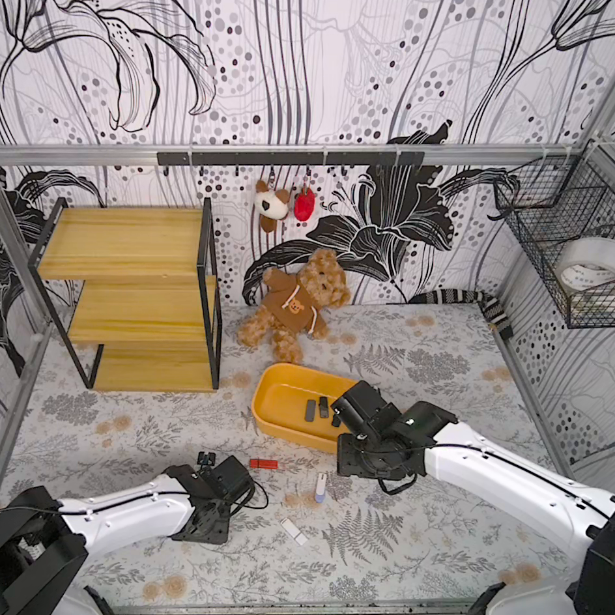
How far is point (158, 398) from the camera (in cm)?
106.3
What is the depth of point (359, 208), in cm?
106.3
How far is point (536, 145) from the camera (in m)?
0.946
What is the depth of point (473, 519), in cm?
88.2
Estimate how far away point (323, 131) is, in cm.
93.0
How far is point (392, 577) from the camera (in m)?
0.821
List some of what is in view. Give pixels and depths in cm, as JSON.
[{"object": "striped black white plush tail", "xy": [487, 302], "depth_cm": 123.4}, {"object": "white tape roll", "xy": [582, 264], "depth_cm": 79.4}, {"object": "wooden shelf black frame", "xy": [132, 292], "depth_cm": 103.9}, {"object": "brown teddy bear", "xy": [297, 305], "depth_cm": 112.2}, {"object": "black hook rail", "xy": [163, 157], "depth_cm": 92.0}, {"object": "hanging plush dog toy", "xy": [273, 206], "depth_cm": 96.3}]
